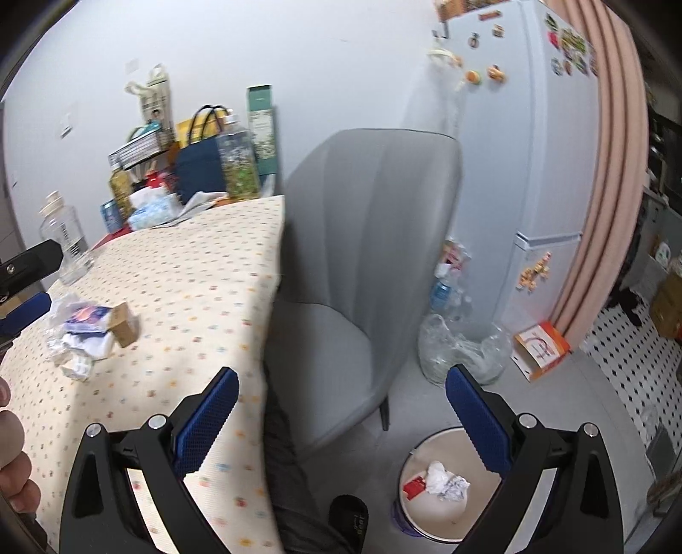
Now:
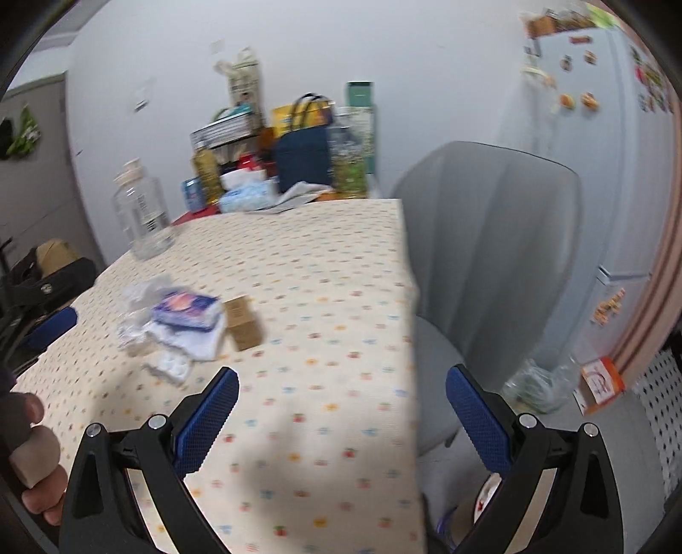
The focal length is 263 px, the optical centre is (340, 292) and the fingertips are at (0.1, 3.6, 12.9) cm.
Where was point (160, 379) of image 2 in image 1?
[73, 379]
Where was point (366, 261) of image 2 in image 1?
[232, 258]
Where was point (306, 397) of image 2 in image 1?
[158, 377]
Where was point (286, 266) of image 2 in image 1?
[169, 272]
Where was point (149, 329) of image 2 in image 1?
[65, 340]
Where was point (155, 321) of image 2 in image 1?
[68, 333]
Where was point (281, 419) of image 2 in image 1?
[141, 396]
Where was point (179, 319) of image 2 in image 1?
[82, 328]
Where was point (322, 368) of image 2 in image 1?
[173, 353]
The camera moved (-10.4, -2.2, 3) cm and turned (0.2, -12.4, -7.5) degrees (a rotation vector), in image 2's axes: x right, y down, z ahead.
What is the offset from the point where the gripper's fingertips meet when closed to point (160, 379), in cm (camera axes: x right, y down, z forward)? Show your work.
Match in image 1: (73, 379)
Lens distortion: too large to triangulate
Depth ~ 20.6 cm
Right of the camera ~ -18.1 cm
Down from the camera ~ 8.7 cm
Offset = (right, down, depth) - fingertips = (-18.1, 8.7, 20.6) - (0.1, 3.6, 12.9) = (-18.2, 5.1, 7.7) cm
Is that point where the fingertips would close? no
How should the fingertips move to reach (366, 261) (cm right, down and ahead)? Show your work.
Match in image 1: (232, 258)
Lens distortion: too large to triangulate
Depth ~ 35.0 cm
Right of the camera = (x - centre x) * depth / focal length = (366 - 340) * 35.0 / 263 = 3.5 cm
Down from the camera = (y - centre y) * depth / focal length = (261 - 292) * 35.0 / 263 = -4.1 cm
Offset = (right, down, depth) - fingertips = (3.5, -4.1, 35.0) - (0.1, 3.6, 12.9) = (3.4, -7.7, 22.1) cm
Is that point where the fingertips would close? no
